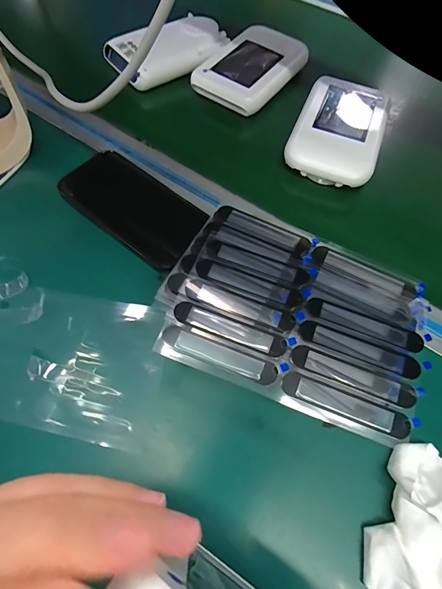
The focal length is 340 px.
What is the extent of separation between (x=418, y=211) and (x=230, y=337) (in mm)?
699

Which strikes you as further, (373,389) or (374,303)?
(374,303)

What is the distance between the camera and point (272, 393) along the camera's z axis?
21.6cm

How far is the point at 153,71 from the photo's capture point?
1.346ft

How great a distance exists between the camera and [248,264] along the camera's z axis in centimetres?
25.6

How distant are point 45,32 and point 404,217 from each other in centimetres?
103.8

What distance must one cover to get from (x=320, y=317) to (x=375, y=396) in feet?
0.20

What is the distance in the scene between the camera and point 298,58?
425 mm

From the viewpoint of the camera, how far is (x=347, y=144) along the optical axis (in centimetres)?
35.5

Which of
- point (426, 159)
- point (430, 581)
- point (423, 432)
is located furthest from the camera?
point (426, 159)

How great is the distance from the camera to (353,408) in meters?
0.22

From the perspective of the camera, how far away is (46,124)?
383 millimetres

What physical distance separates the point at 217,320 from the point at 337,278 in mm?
96

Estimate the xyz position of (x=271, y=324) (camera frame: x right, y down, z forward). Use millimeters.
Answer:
(35, 21, 233)

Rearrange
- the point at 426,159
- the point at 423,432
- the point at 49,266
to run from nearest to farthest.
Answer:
1. the point at 49,266
2. the point at 423,432
3. the point at 426,159

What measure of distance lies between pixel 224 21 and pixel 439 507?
740 mm

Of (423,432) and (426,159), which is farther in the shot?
(426,159)

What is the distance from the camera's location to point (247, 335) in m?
0.23

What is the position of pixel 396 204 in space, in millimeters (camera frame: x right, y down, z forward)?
(391, -200, 749)

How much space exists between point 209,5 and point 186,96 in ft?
0.80

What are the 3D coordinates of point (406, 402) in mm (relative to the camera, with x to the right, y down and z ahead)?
(117, 68, 211)

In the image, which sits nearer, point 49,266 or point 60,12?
point 49,266

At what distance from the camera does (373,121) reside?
36.8cm
